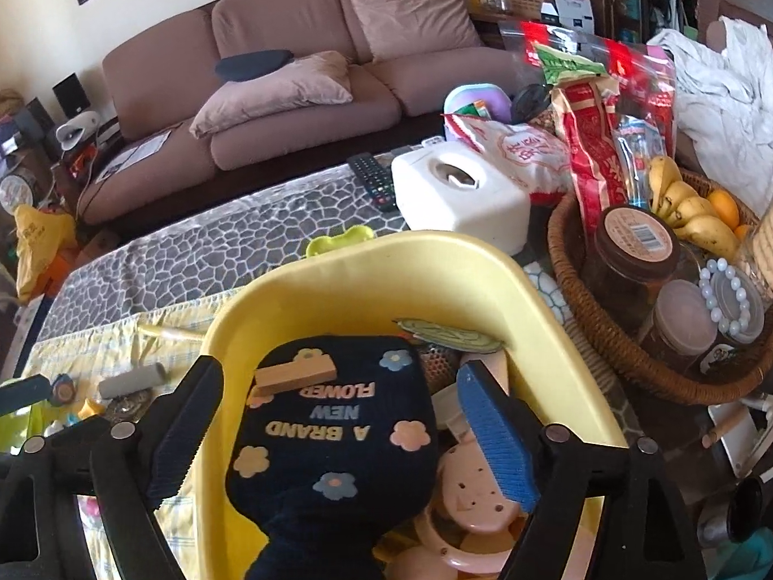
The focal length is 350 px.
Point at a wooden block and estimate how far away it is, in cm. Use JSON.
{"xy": [294, 376], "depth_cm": 21.1}
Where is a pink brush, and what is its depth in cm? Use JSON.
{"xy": [467, 506], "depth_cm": 13.4}
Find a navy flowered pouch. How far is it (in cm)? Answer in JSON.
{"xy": [336, 456], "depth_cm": 16.3}
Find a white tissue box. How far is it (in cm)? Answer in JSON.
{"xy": [456, 201], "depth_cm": 35.1}
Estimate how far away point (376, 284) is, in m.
0.258
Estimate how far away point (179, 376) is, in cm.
38.5
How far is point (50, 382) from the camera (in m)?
0.416
